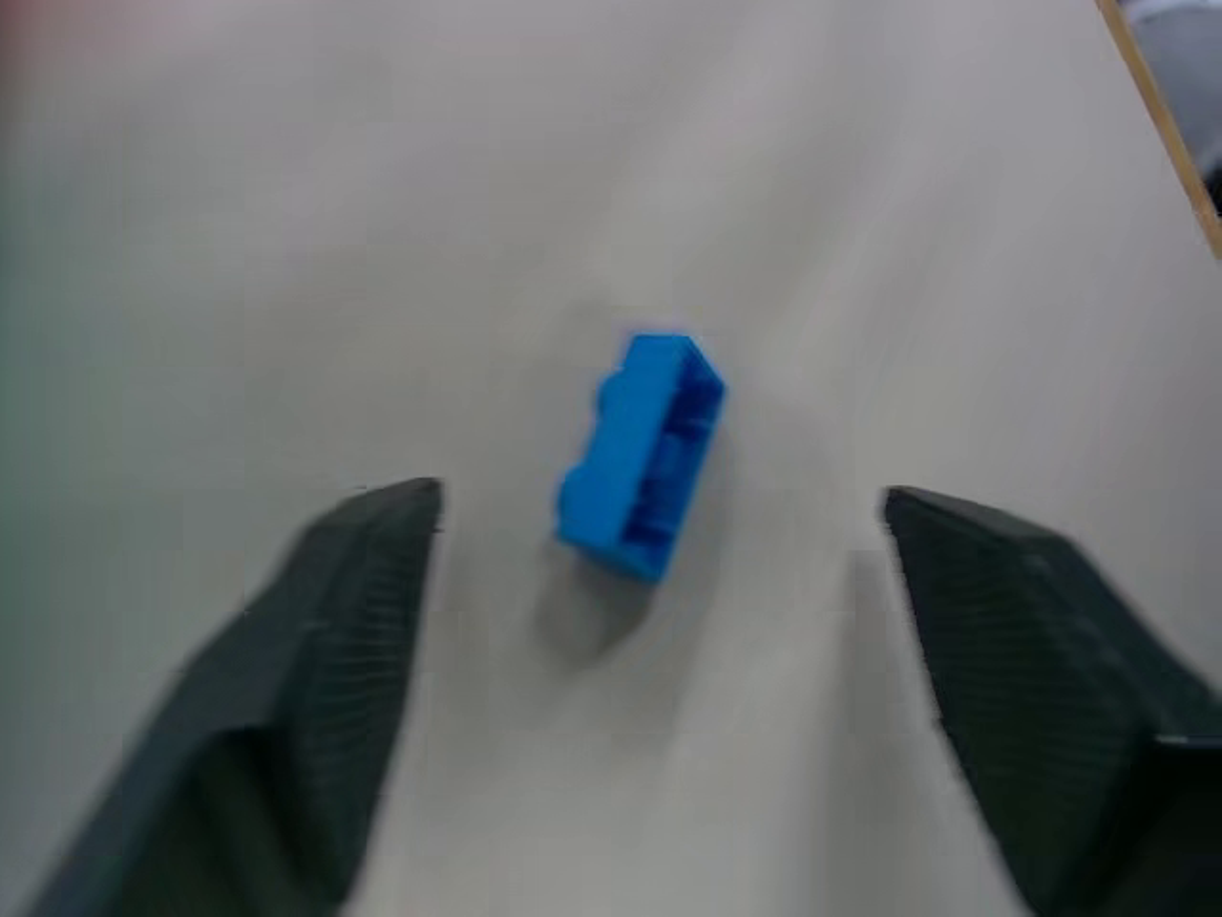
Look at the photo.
To grasp the small blue block, what opening width is needed? Answer: ~1.6 cm.
What's the z-distance of the small blue block from the camera? Answer: ~10.0 cm.
The length of the small blue block is what? Answer: ~3.4 cm.
